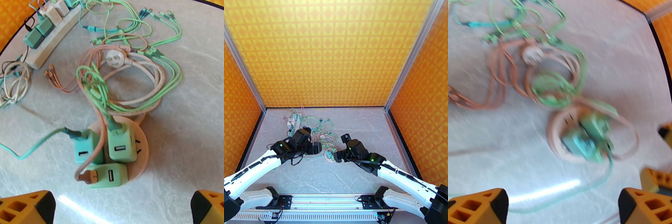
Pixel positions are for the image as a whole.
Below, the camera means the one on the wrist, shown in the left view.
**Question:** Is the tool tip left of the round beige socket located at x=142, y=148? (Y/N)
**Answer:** Y

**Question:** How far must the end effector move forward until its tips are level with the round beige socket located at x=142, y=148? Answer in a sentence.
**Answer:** In the gripper's forward direction, the gap from the tips to the round beige socket located at x=142, y=148 measures 10.4 cm.

